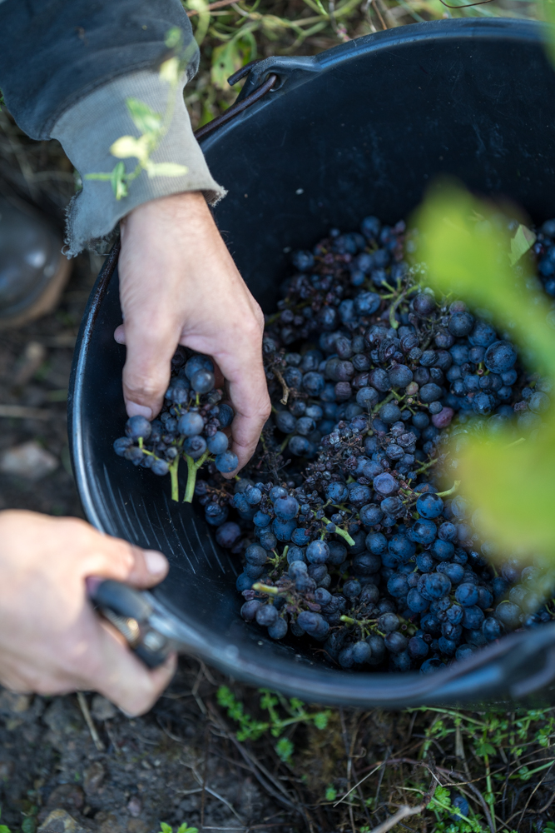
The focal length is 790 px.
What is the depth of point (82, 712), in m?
0.74
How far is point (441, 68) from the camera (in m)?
0.64
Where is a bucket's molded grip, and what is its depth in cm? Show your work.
Pixel: (131, 619)
Edge pixels: (95, 581), (164, 661)
Size in pixels = √((164 − 95)² + (661 − 581)²) = 106 px
Real size ≈ 6.2 cm
Depth = focal length × real size ÷ size in pixels = 790 × 6.2 ÷ 106 = 46.2 cm
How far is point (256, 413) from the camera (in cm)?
61.2
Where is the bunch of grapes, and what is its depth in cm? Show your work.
Pixel: (182, 426)
Edge pixels: (162, 474), (210, 361)
Size in pixels = √((210 − 162)² + (474 − 361)²) = 123 px
Real size ≈ 9.0 cm
Depth = focal length × real size ÷ size in pixels = 790 × 9.0 ÷ 123 = 57.8 cm
